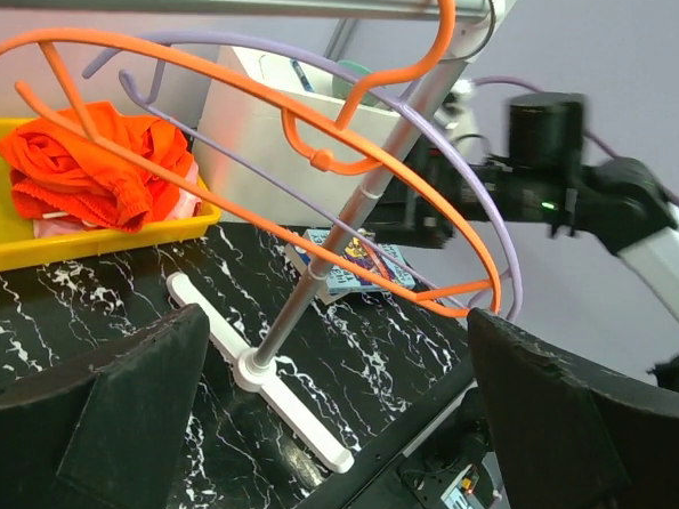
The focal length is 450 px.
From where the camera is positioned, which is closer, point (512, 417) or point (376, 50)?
point (512, 417)

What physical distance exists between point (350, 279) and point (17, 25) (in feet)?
1.97

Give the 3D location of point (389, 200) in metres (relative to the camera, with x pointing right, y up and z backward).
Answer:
(0.050, 0.054, -0.448)

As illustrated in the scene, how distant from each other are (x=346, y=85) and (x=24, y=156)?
0.45m

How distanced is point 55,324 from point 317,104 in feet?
1.54

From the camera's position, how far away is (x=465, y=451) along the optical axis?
0.61 meters

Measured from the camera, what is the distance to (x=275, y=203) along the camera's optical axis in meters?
0.82

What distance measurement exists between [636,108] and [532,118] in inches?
15.93

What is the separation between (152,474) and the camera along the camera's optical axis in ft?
0.34

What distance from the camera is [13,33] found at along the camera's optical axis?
597 millimetres

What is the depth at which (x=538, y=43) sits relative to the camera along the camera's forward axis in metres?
0.73

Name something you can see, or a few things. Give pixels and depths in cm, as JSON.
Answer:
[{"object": "yellow bin", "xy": [114, 236], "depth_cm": 63.0}]

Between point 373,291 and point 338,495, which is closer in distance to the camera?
point 338,495

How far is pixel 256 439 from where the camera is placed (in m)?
0.58

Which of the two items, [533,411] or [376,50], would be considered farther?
[376,50]

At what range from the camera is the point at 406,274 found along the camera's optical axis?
870 mm

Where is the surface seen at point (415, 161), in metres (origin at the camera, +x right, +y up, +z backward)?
(0.073, 0.089, -0.427)

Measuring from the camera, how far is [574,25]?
27.11 inches
